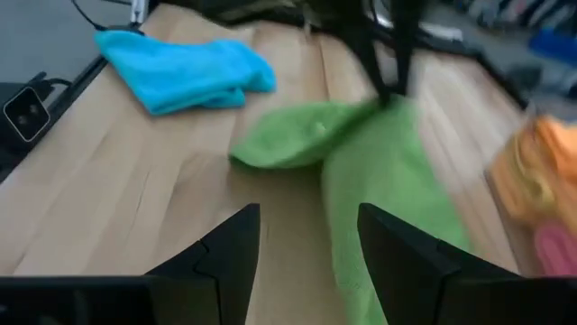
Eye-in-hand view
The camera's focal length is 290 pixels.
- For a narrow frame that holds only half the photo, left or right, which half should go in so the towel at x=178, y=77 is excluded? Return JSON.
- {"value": "right"}
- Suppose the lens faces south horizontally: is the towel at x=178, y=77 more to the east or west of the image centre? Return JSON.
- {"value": "east"}
